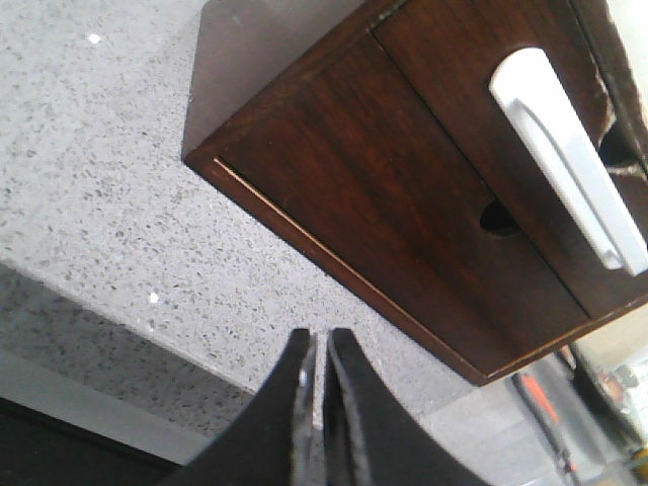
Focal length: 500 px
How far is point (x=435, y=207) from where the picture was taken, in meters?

about 0.303 m

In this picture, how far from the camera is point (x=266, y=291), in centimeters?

about 25.5 cm

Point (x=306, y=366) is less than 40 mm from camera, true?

no

